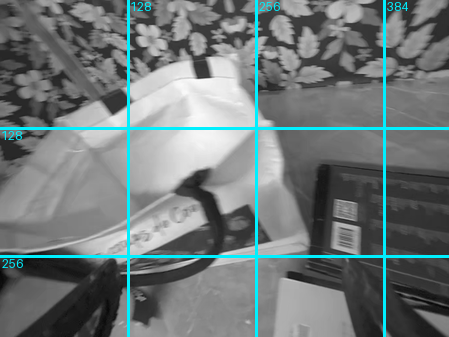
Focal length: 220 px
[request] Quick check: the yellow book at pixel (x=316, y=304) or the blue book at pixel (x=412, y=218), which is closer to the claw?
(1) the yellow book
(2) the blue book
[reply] 1
